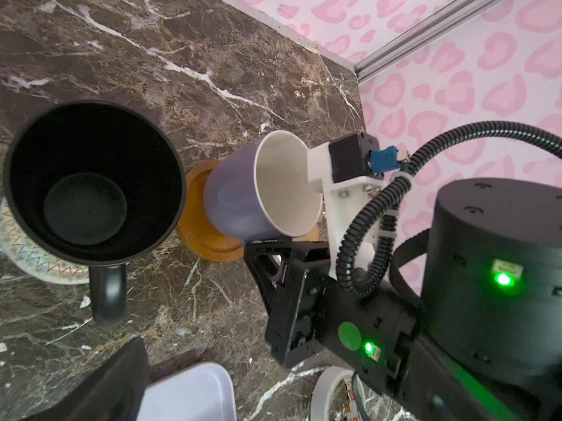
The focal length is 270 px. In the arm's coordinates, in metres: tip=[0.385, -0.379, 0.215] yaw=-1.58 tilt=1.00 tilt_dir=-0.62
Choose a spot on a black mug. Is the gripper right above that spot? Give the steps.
Black mug: at (94, 180)
Spot straight below the gripper: (115, 315)
Error right in the image ≈ -0.036 m
Error up in the image ≈ 0.103 m
Image right, in the arm's axes = (cos(yaw), sin(yaw)) = (cos(-1.58), sin(-1.58)) = (-0.009, -1.000)
Image up, in the arm's axes = (-sin(yaw), cos(yaw)) = (1.000, -0.009)
Move = error right × image right + error up × image up = -0.036 × (-0.009, -1.000) + 0.103 × (1.000, -0.009) = (0.103, 0.035) m
Goal = tip + move = (0.385, -0.379) + (0.103, 0.035) = (0.488, -0.344) m
Length of the move = √(0.103² + 0.035²) = 0.109 m
Lined up (within 0.02 m)? 0.109 ≥ 0.02, so no
